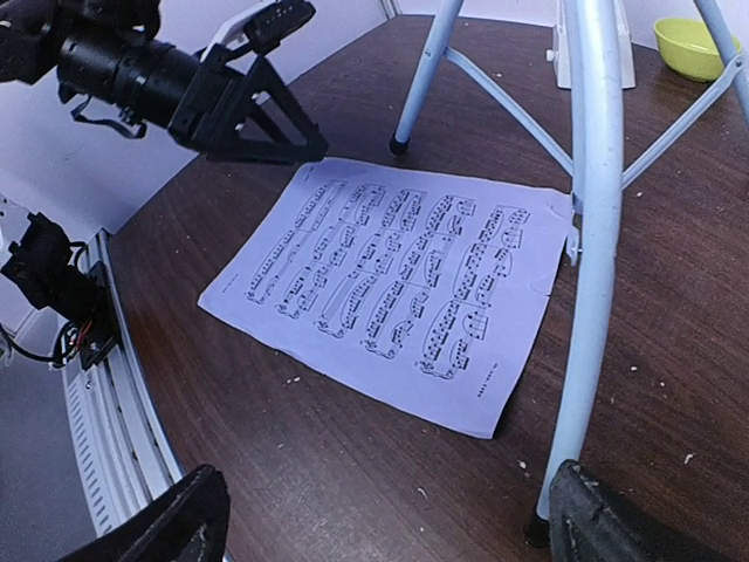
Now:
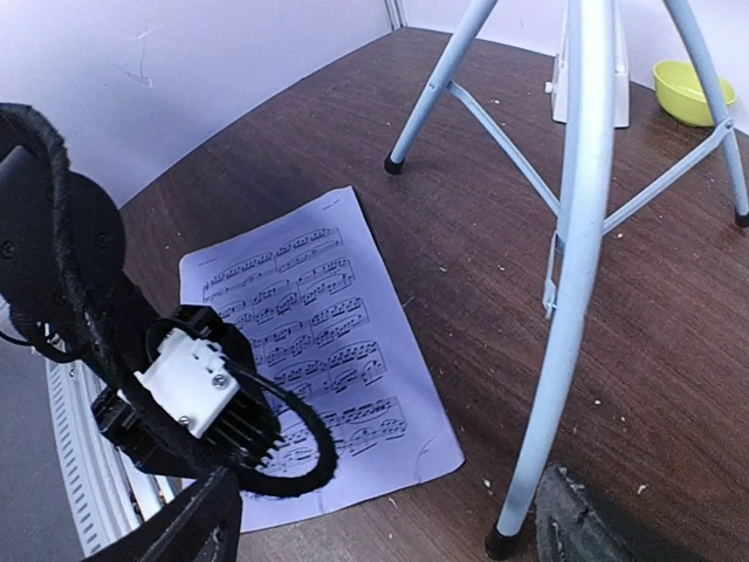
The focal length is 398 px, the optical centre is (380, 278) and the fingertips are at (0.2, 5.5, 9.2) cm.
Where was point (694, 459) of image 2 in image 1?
[741, 422]
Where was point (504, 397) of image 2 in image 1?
[535, 370]
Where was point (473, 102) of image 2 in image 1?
[474, 67]
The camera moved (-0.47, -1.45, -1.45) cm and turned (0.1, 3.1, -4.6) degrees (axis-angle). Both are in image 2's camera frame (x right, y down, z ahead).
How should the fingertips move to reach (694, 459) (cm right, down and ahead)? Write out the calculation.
Match in image 1: (741, 422)
Lens distortion: too large to triangulate
Estimated depth ≈ 18.3 cm
Right of the camera ≈ 20.5 cm
Down from the camera ≈ 11.8 cm
From the fingertips = (right, down, depth) - fingertips = (20.5, 11.8, 18.3) - (0.2, 5.5, 9.2) = (20.3, 6.3, 9.1) cm
Between the fingers? no
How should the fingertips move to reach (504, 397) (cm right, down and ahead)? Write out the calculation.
Match in image 1: (535, 370)
Lens distortion: small
Without the rotation = (535, 370) rotated by (-0.1, -3.1, 4.6) degrees = (503, 380)
Parallax in y = 380 - 397 = -17 px
Pixels from centre = 380 - 278 = 102 px
Depth = (focal length × move down - pixels from centre × move ahead) / parallax = (398 × (-1.45) - 102 × (-1.45)) / (-17) = (-577.1 - (-147.9)) / (-17) = -429.2 / (-17) = 25.2 cm
Right of the camera ≈ 8.4 cm
Down from the camera ≈ 8.1 cm
From the fingertips = (right, down, depth) - fingertips = (8.4, 8.1, 25.2) - (0.2, 5.5, 9.2) = (8.2, 2.6, 16.0) cm
Between the fingers? no
